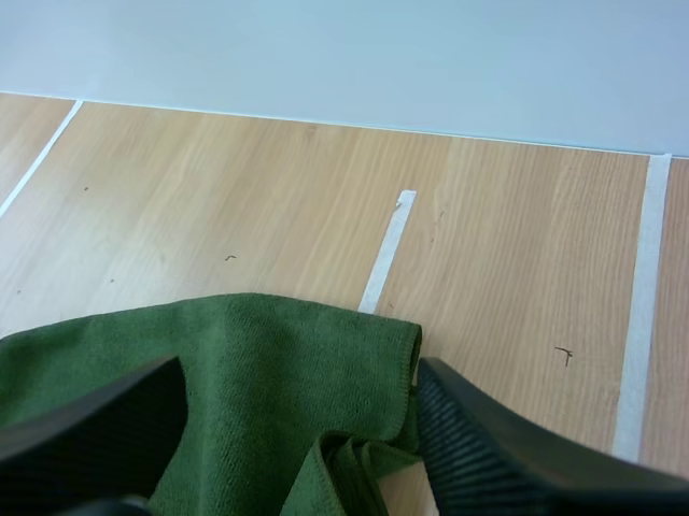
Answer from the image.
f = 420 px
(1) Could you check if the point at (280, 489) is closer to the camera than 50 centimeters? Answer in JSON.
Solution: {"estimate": true}
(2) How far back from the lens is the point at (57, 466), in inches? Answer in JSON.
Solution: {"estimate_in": 2.7}
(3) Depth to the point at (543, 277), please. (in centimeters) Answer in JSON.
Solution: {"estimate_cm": 27.1}
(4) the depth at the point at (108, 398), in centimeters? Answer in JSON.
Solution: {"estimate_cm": 8.5}
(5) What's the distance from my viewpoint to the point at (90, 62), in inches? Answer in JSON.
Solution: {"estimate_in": 21.3}
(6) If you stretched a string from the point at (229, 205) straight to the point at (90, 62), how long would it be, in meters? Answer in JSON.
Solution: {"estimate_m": 0.355}
